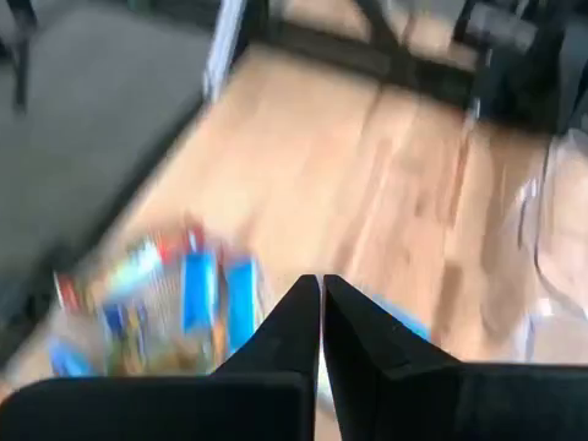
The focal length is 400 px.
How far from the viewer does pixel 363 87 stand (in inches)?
20.83

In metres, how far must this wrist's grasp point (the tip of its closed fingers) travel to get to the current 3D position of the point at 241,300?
0.234

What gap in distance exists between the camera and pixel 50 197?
1.410 m

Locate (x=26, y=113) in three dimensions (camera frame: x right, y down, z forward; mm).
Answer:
(-1136, -455, 1627)

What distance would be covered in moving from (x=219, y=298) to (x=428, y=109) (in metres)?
0.359

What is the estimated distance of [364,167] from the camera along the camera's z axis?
0.456m

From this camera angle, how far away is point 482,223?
426mm

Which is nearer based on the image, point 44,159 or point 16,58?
point 44,159

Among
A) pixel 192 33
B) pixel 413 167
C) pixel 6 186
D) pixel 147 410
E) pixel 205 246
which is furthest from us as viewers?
pixel 6 186

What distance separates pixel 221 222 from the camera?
0.405 metres

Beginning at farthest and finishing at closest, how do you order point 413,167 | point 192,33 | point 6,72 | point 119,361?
point 6,72, point 192,33, point 413,167, point 119,361

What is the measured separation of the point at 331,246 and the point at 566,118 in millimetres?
215

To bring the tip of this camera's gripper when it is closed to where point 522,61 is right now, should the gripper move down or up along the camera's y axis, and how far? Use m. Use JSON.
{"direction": "up", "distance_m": 0.137}

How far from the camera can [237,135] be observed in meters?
0.470

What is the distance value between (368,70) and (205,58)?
0.734 feet

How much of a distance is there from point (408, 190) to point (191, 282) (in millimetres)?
252

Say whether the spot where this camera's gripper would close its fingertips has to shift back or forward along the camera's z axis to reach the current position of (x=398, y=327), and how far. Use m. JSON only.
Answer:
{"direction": "back", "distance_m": 0.036}

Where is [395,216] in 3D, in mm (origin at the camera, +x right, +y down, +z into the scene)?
(106, -5, 424)

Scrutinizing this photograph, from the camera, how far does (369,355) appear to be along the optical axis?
2.49 inches

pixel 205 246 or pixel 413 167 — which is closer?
pixel 205 246

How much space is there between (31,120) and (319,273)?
5.669 feet

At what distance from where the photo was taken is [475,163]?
47.0cm

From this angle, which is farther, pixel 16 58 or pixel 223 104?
pixel 16 58

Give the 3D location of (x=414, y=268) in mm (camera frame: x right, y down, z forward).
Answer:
(117, 47, 393)

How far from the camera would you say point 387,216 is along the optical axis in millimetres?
423

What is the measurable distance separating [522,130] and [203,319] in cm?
44.5

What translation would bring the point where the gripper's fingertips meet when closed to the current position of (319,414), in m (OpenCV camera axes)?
(0.014, 0.137, 0.209)
